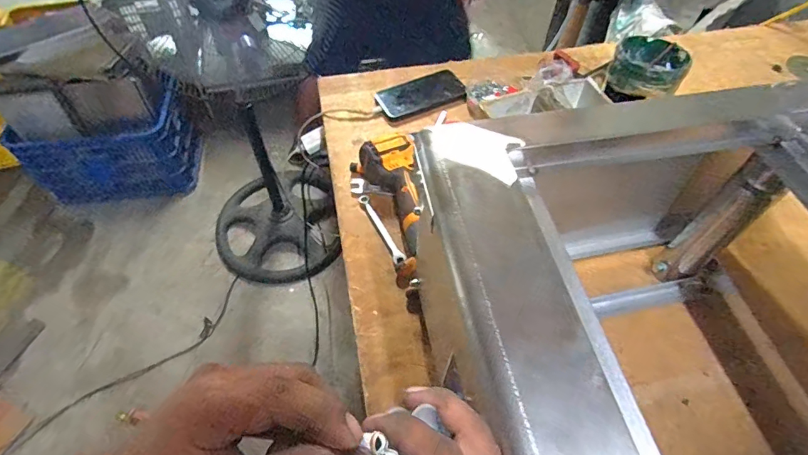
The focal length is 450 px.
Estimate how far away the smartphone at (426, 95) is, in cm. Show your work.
Edge pixels: (381, 109), (462, 82)
Real span across the line of sight ≈ 16.3 cm
Span in pixels = sqrt((462 - 381)^2 + (109 - 82)^2) = 85 px
Distance = focal length * real span / span in pixels = 450 * 16.3 / 85 = 86.3 cm
